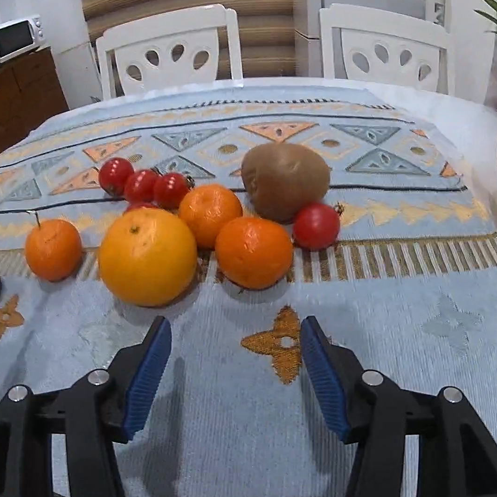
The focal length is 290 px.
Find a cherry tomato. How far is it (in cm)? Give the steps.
Location: (317, 222)
Endpoints: (316, 203), (316, 250)
Apparent span = 250 − 203 = 47 px
True span ≈ 2.9 cm
Distance = focal length × true span / apparent span = 290 × 2.9 / 47 = 17.9 cm
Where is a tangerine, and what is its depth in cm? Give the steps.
Location: (252, 247)
Endpoints: (215, 253), (293, 253)
Apparent span = 293 − 215 = 78 px
True span ≈ 4.1 cm
Distance = focal length × true span / apparent span = 290 × 4.1 / 78 = 15.2 cm
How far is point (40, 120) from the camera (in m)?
1.279
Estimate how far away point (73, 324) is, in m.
0.158
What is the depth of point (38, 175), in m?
0.300
